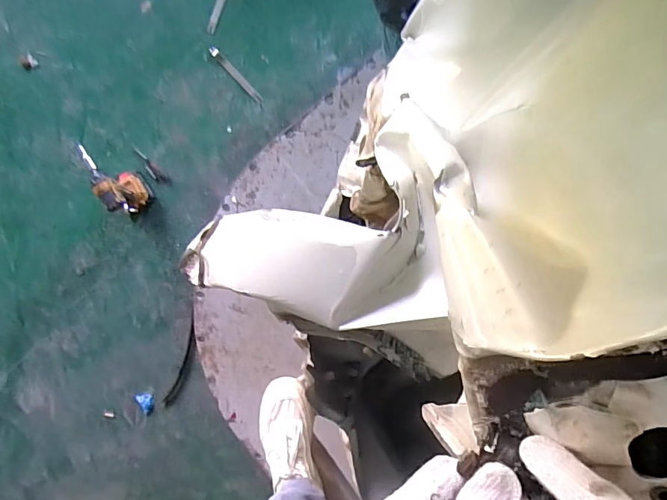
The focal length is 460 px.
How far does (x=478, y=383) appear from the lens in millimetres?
283

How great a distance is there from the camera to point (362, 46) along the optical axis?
1.457m

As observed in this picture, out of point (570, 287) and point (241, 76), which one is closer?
point (570, 287)

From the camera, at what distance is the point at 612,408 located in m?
0.246

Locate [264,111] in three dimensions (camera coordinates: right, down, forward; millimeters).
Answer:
(-223, -444, 1484)

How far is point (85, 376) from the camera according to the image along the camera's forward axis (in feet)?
5.403

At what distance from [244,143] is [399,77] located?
3.546ft

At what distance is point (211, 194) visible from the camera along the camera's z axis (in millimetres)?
1542

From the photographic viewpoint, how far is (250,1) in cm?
141.6

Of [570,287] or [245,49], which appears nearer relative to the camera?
[570,287]

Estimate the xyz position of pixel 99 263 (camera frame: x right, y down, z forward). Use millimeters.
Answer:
(-803, 47, 1580)

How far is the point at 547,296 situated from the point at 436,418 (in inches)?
5.62

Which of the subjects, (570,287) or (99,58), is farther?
(99,58)

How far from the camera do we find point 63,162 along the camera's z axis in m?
1.528

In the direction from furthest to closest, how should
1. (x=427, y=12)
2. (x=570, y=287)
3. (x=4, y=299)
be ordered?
(x=4, y=299) > (x=427, y=12) > (x=570, y=287)

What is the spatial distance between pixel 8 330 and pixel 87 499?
69.5 centimetres

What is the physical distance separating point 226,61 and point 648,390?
1477 mm

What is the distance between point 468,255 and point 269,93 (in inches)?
52.38

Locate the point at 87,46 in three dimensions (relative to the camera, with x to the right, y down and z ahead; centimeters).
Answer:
(-77.9, -64.4, 145.8)

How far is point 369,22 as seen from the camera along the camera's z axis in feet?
4.697

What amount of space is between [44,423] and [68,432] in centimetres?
8.6

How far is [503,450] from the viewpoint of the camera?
0.896 ft

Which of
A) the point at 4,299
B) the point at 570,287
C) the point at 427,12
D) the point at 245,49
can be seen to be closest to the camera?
the point at 570,287
